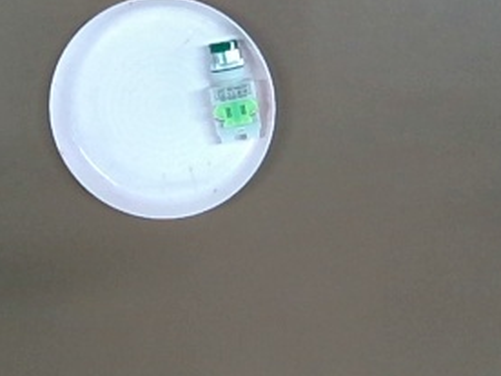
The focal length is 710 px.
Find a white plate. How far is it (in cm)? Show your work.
Pixel: (131, 120)
Edge pixels: (49, 107), (275, 107)
Size in pixels = 275 - 49 = 226 px
True size ≈ 18.6 cm
Depth = focal length × true size / size in pixels = 710 × 18.6 / 226 = 58.4 cm
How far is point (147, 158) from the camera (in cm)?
59.9
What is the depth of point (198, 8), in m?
0.575
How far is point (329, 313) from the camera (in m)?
0.632
